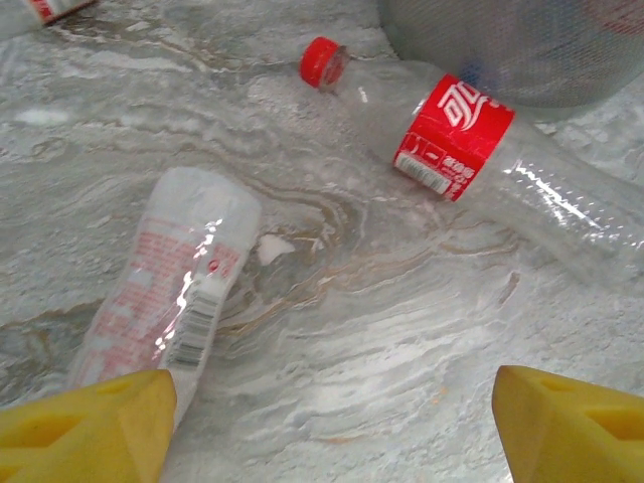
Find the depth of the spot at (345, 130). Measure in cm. 27.5 centimetres
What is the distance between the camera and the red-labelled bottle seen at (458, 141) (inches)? 8.4 inches
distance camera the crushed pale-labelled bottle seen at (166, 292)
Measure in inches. 6.9 inches
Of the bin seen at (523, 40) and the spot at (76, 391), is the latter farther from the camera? No
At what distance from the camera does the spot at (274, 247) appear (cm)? 24.1 centimetres
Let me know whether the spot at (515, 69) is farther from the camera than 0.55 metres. No
